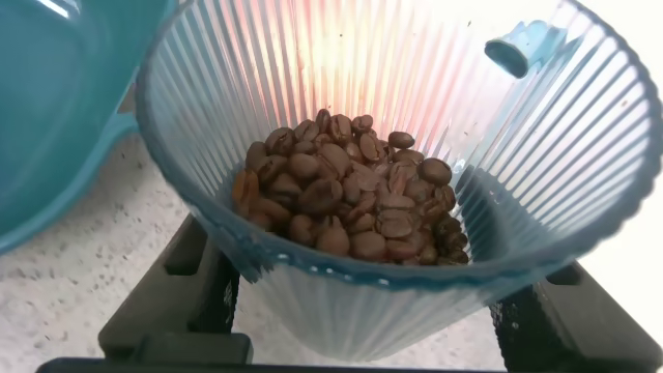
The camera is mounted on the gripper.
Question: How far back from the lens is the spot at (x=352, y=197) (m)? Return JSON.
Answer: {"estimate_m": 0.106}

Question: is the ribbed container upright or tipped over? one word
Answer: upright

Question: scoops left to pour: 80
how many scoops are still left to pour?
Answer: 80 scoops

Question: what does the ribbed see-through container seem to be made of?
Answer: clear bluish plastic or glass

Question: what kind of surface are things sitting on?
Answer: a light speckled countertop

Question: Between pixel (x=155, y=105) and the spot at (x=352, y=197), how far is it (m)? Return JSON.
Answer: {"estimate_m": 0.060}

Question: Depth of pixel (x=87, y=46) from the viewer (m)? Return JSON.
Answer: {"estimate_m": 0.209}

Question: What's the spatial distance between pixel (x=354, y=165) and pixel (x=85, y=268) (m)? Return JSON.
Answer: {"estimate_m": 0.172}

